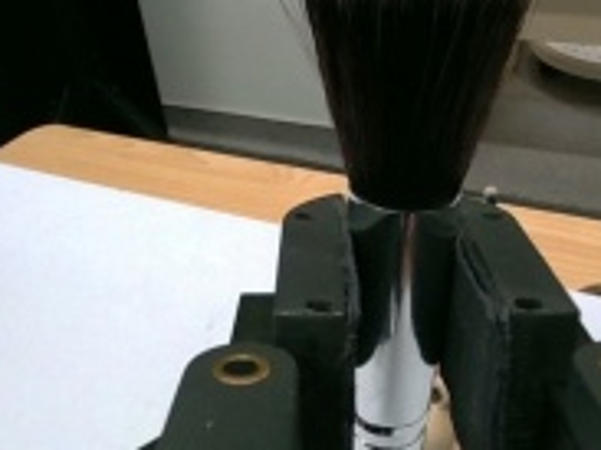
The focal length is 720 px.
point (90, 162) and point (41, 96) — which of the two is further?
point (41, 96)

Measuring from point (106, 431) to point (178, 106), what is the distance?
163.1cm

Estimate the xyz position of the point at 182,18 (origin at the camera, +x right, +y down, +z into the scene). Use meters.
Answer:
(-0.284, -0.500, 1.728)

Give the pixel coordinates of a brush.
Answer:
(408, 149)

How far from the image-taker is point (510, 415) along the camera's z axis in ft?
0.248

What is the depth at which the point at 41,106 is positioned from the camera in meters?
1.601

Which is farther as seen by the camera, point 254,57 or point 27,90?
point 254,57

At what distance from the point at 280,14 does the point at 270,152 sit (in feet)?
1.121

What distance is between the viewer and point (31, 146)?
26.05 inches

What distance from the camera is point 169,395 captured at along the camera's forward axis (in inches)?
14.23

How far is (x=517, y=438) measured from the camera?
0.251ft

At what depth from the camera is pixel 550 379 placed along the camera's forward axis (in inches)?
2.92

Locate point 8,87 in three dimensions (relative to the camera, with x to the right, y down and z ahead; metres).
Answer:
(-0.612, -0.290, 1.517)

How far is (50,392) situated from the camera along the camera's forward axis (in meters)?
0.375

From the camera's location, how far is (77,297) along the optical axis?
439 mm

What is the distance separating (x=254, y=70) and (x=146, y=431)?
1455 millimetres

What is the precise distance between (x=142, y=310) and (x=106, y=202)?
0.136 metres

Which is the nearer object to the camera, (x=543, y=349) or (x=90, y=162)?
(x=543, y=349)
